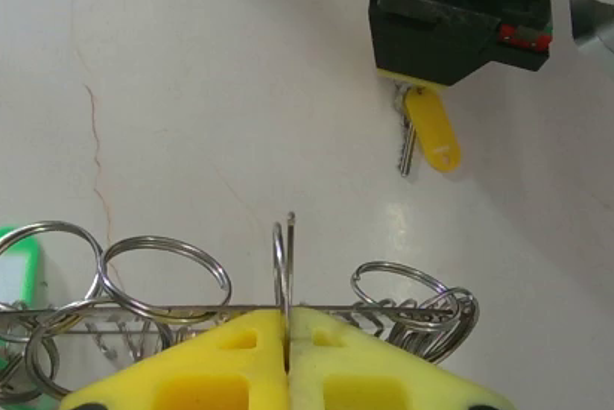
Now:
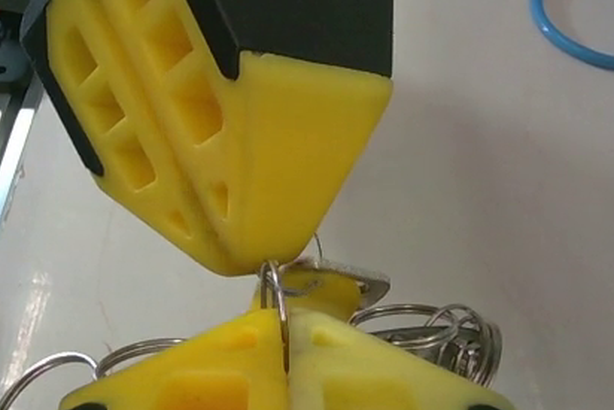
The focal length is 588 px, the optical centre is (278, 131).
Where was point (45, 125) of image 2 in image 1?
out of view
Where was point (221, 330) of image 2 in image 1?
on the gripper
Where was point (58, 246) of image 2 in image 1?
out of view
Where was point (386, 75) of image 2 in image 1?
moved
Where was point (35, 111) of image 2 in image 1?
out of view
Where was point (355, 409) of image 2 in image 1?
on the gripper
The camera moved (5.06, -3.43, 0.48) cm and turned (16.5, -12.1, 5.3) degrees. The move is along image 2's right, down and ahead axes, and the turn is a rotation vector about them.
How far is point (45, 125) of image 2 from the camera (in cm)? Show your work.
Same point in image 1: out of view, so can't triangulate
Depth by eye ≈ 34.0 cm
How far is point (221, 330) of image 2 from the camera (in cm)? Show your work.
Same point in image 1: it moves with the camera, so can't triangulate
Depth by eye ≈ 8.2 cm
